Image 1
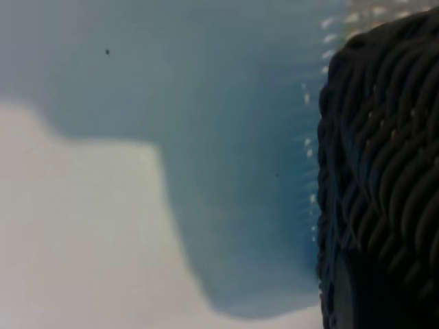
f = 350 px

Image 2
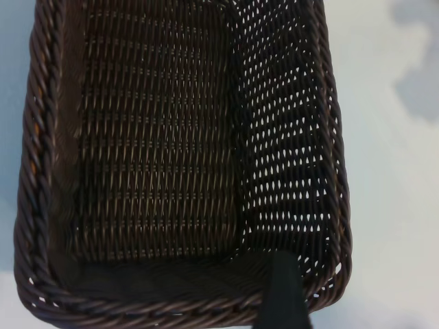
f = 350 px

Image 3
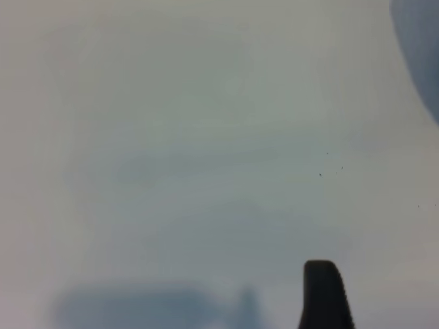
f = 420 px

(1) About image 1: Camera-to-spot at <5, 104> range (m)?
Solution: About 0.120 m.
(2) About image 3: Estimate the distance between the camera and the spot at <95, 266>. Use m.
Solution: About 0.271 m.
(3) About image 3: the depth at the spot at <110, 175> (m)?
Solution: About 0.303 m.
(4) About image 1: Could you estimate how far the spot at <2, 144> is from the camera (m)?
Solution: About 0.126 m.
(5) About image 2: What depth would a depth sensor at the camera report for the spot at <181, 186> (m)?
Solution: About 0.280 m.
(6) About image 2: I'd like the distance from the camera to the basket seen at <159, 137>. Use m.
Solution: About 0.279 m.
